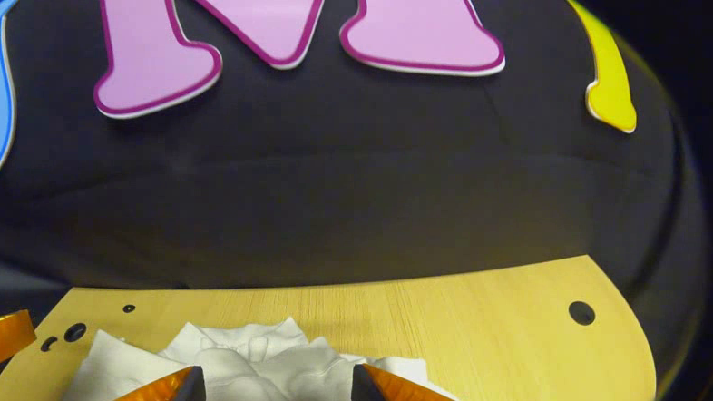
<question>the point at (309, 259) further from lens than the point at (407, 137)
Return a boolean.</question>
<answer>True</answer>
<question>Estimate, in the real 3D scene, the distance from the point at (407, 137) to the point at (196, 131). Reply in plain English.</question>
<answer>approx 7.8 inches</answer>
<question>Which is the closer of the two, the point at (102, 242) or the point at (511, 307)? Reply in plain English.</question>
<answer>Closer: the point at (102, 242)</answer>
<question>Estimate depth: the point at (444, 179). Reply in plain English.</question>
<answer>Somewhere near 12.5 inches.</answer>
